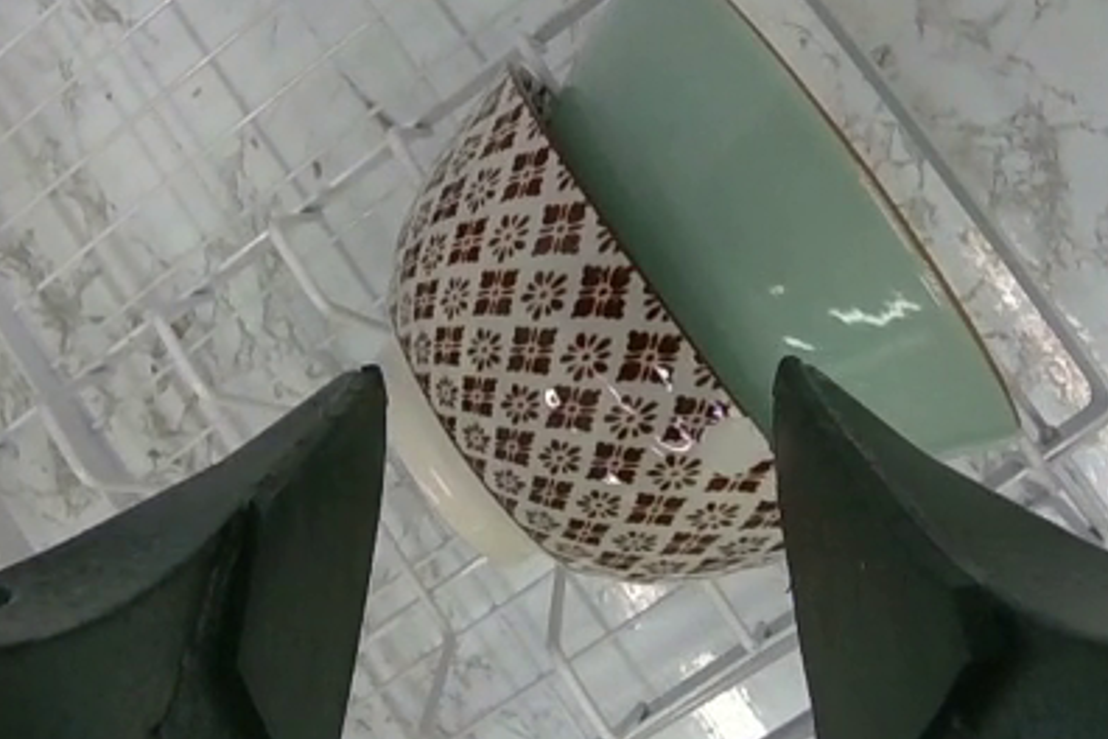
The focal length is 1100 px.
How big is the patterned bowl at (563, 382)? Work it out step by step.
True span ≈ 8.7 cm
Edges: (437, 168), (692, 576)
Apparent span = √((692 − 437)² + (576 − 168)²) = 481 px
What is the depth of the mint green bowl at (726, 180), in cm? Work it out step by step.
True span ≈ 3.7 cm
Edges: (670, 306), (863, 168)
Apparent span = √((863 − 670)² + (306 − 168)²) = 237 px
Depth = focal length × true span / apparent span = 1100 × 3.7 / 237 = 17.2 cm
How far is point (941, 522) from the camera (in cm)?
9.0
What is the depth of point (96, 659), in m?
0.063
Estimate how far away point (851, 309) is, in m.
0.168
